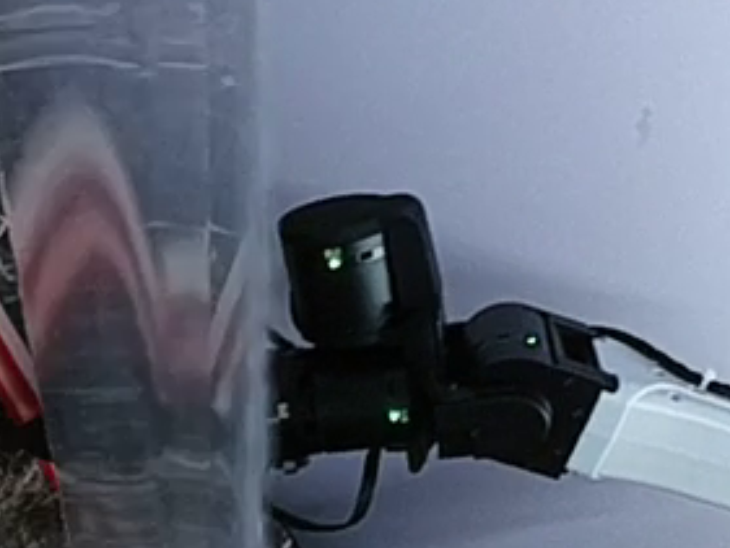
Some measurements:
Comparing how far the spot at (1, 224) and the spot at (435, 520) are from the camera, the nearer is the spot at (1, 224).
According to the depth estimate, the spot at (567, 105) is 66.2 centimetres from the camera.
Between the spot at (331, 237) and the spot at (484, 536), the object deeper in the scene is the spot at (484, 536).
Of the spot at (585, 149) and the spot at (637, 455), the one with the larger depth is the spot at (585, 149).
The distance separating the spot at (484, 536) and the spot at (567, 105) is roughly 36.4 centimetres.
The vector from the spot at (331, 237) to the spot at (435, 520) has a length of 43.0 centimetres.
